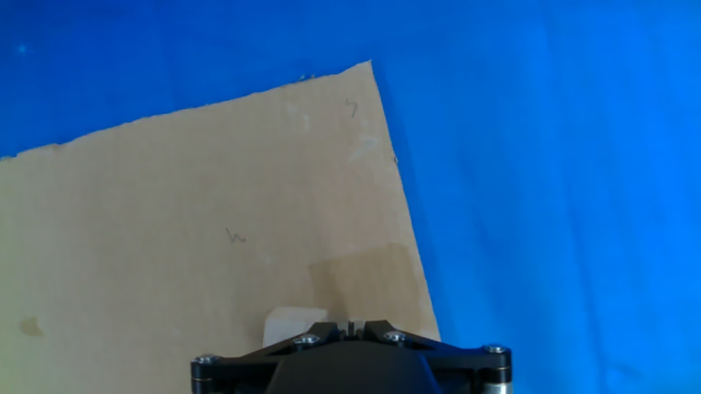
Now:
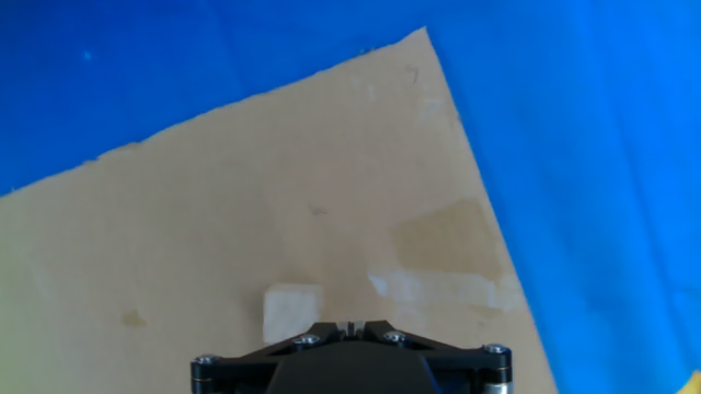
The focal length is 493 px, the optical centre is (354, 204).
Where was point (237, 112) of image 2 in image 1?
[164, 125]
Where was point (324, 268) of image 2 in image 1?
[234, 300]
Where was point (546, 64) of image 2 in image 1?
[492, 113]
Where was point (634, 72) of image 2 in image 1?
[585, 133]
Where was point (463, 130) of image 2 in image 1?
[398, 173]
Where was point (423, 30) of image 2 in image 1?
[368, 63]
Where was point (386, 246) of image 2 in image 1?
[301, 285]
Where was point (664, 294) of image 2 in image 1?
[590, 373]
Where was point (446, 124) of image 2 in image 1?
[380, 164]
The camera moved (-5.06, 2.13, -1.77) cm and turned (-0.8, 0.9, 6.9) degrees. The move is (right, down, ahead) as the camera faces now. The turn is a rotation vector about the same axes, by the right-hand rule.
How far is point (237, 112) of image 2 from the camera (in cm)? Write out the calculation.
Match in image 1: (164, 125)
Lens distortion: small
Without the rotation = (164, 125) rotated by (0.8, -0.9, -6.9) degrees = (146, 142)
Shift in x = 146 - 237 = -91 px
Pixels from centre = 146 - 354 = -208 px
Depth = (focal length * move right - pixels from centre * move ahead) / shift = (493 * (-5.06) - (-208) * (-1.77)) / (-91) = (-2494.58 - 368.16) / (-91) = -2862.74 / (-91) = 31.5 cm
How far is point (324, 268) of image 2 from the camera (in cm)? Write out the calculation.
Match in image 1: (234, 300)
Lens distortion: small
Without the rotation = (234, 300) rotated by (0.8, -0.9, -6.9) degrees = (238, 307)
Shift in x = 238 - 324 = -86 px
Pixels from centre = 238 - 354 = -116 px
Depth = (focal length * move right - pixels from centre * move ahead) / shift = (493 * (-5.06) - (-116) * (-1.77)) / (-86) = (-2494.58 - 205.32) / (-86) = -2699.9 / (-86) = 31.4 cm
